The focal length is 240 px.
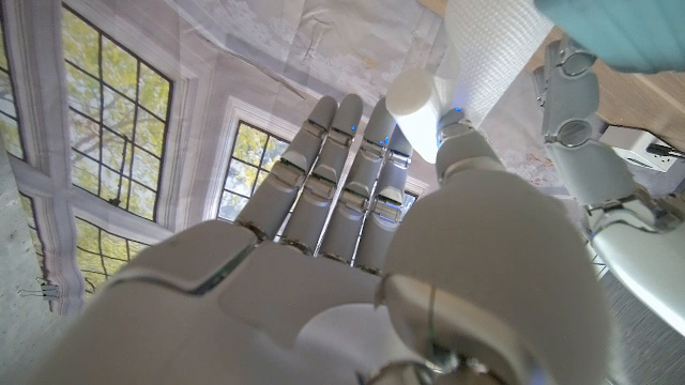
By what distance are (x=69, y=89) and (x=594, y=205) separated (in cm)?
68.6

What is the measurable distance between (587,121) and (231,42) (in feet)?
1.523

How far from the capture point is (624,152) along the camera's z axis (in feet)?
1.791

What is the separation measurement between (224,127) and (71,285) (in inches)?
22.94

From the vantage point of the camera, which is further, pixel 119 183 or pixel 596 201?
pixel 119 183

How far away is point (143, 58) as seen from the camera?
1.285 feet

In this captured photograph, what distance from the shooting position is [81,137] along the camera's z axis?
1.435ft

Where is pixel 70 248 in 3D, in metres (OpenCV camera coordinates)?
(-0.624, 0.100, 0.537)

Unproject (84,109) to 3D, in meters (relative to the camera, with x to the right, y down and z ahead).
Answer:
(-0.463, -0.149, 0.419)

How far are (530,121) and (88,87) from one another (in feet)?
2.834

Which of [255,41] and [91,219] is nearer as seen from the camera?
[255,41]

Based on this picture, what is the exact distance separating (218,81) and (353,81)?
0.780ft

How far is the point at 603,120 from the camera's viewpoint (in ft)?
1.803

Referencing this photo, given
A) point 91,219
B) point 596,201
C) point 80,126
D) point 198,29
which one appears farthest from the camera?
point 91,219

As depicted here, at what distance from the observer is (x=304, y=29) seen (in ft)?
1.329

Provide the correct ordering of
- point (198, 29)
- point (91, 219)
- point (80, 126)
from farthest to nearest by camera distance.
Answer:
point (91, 219) > point (80, 126) > point (198, 29)

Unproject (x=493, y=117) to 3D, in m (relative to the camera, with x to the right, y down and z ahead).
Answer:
(0.317, -0.167, 0.513)

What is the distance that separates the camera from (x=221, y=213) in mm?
508

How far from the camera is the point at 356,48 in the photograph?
42.5cm

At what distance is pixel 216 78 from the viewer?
41.2 cm

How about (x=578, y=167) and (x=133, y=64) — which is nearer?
(x=578, y=167)

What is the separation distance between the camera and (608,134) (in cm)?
56.4

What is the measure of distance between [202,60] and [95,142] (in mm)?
258
